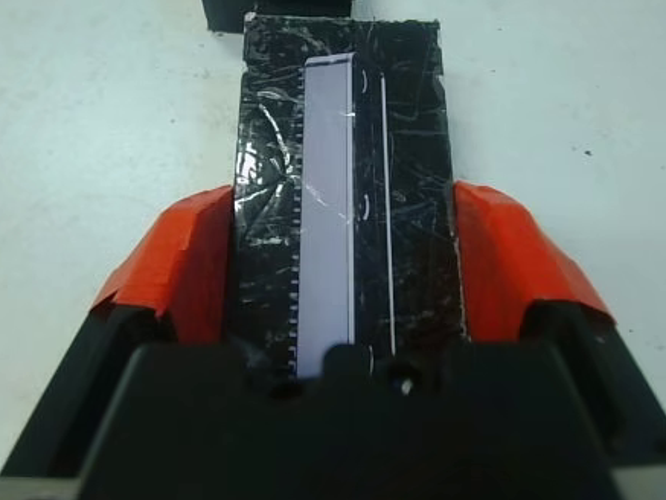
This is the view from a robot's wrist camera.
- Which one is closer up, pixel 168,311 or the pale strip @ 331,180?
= pixel 168,311
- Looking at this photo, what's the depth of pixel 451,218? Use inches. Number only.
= 4.5
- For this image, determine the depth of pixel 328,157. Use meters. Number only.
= 0.118
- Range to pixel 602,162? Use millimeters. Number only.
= 155
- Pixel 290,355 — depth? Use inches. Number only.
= 4.1
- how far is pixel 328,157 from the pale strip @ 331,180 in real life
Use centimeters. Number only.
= 0.7
